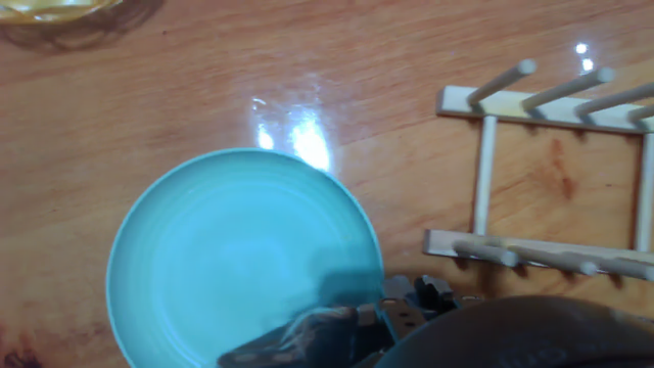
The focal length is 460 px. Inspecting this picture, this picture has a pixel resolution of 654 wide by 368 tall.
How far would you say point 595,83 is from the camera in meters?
0.270

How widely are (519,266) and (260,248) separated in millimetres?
207

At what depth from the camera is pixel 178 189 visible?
0.346 metres

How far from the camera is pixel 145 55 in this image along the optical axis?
1.192 feet

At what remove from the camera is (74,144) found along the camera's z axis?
1.179ft

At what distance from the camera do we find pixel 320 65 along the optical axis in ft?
1.211

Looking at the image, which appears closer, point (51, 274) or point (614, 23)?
point (51, 274)

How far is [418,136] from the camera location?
371mm

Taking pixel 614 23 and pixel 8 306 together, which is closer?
pixel 8 306

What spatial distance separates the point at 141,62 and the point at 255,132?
0.340 ft

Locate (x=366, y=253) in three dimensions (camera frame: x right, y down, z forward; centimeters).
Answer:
(2.5, 5.1, 35.5)

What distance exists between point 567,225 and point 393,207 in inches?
5.56

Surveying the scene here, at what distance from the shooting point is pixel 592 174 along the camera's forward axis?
0.377 meters

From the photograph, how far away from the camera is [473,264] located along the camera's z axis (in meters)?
0.371

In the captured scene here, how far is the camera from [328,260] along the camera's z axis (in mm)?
363

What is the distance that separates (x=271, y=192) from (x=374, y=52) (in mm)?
139

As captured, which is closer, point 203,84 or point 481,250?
point 481,250

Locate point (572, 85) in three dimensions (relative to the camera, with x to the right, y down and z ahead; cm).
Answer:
(14.8, -6.3, 28.8)

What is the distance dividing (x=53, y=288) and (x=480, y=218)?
0.333 meters

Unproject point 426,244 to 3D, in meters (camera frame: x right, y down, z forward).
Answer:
(0.072, 0.045, 0.360)

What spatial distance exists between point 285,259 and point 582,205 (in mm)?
243
